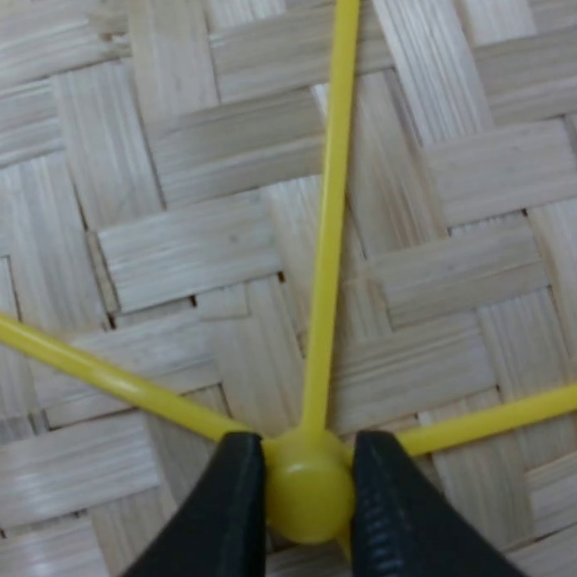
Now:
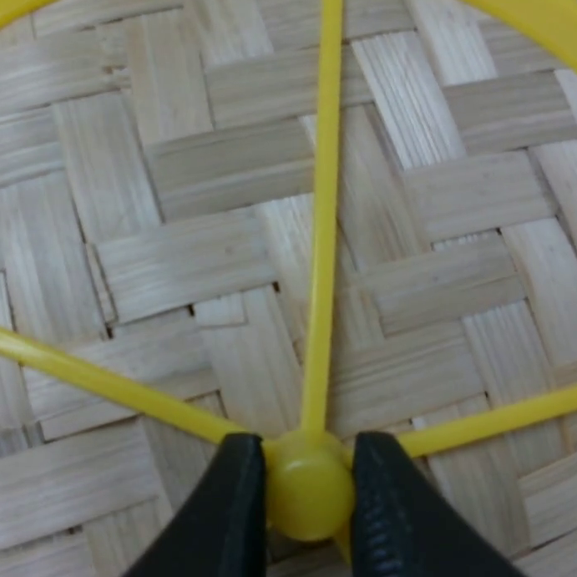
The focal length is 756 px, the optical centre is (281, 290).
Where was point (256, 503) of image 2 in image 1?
on the gripper
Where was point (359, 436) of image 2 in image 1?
on the gripper
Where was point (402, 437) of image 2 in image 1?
moved
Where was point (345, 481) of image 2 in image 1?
on the gripper
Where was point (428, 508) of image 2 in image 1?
on the gripper
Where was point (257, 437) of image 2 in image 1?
on the gripper
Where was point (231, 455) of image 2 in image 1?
on the gripper
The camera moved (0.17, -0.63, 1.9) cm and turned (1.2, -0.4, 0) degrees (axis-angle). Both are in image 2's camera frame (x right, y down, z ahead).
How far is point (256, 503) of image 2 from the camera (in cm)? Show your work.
Match in image 1: it moves with the camera, so can't triangulate
Estimated depth ≈ 9.6 cm
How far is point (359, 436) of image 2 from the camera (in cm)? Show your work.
Match in image 1: it moves with the camera, so can't triangulate
Estimated depth ≈ 11.3 cm
